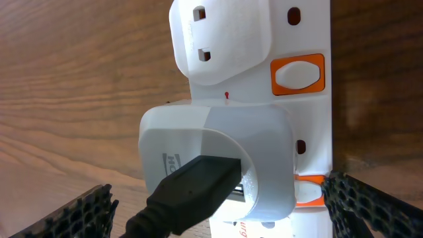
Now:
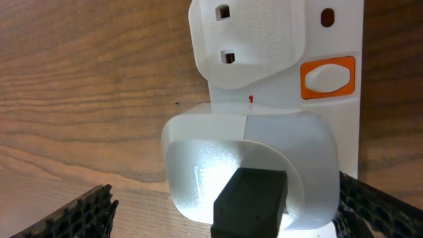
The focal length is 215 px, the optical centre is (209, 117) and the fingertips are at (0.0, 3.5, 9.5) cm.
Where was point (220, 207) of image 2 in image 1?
[162, 184]
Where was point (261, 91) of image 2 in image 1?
[235, 88]
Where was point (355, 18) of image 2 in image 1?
[321, 16]
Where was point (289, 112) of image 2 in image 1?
[253, 105]
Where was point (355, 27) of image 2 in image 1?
[322, 25]
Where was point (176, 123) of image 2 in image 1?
[151, 114]
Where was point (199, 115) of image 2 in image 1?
[171, 106]
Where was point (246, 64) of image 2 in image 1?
[220, 61]
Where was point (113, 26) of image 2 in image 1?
[113, 29]
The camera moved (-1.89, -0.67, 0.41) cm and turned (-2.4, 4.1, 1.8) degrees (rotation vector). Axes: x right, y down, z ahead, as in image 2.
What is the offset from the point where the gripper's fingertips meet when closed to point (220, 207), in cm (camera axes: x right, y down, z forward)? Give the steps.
Same point in image 1: (162, 184)
Lens distortion: small
With the camera's turn undone = (162, 184) rotated by (2.4, -4.1, -1.8) degrees = (148, 177)
Disparity in x = 148 − 220 = -72 px
Pixels from centre = 148 − 209 = -61 px
Depth = (focal length × move right − pixels from centre × move ahead) ÷ disparity = (215 × (-1.89) − (-61) × 0.41) ÷ (-72) = (-406.35 − (-25.01)) ÷ (-72) = -381.34 ÷ (-72) = 5.3 cm
Right of the camera = (x − centre x) × depth ÷ focal length = (220 − 209) × 5.3 ÷ 215 = 0.3 cm
Down from the camera = (y − centre y) × depth ÷ focal length = (207 − 117) × 5.3 ÷ 215 = 2.2 cm
Offset = (right, down, depth) − fingertips = (0.3, 2.2, 5.3) − (0.0, 3.5, 9.5) = (0.3, -1.3, -4.2) cm
If I closed now, would that point be between the fingertips? no
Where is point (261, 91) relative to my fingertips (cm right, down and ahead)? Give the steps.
Same point in image 1: (235, 88)
Lens distortion: small
With the camera's turn undone = (235, 88) rotated by (2.4, -4.1, -1.8) degrees = (219, 78)
Disparity in x = 219 − 261 = -42 px
Pixels from centre = 219 − 209 = 10 px
Depth = (focal length × move right − pixels from centre × move ahead) ÷ disparity = (215 × (-1.89) − 10 × 0.41) ÷ (-42) = (-406.35 − 4.1) ÷ (-42) = -410.45 ÷ (-42) = 9.8 cm
Right of the camera = (x − centre x) × depth ÷ focal length = (261 − 209) × 9.8 ÷ 215 = 2.4 cm
Down from the camera = (y − centre y) × depth ÷ focal length = (91 − 117) × 9.8 ÷ 215 = -1.2 cm
Offset = (right, down, depth) − fingertips = (2.4, -1.2, 9.8) − (0.0, 3.5, 9.5) = (2.4, -4.7, 0.3) cm
If I closed now, would that point be between the fingertips? no
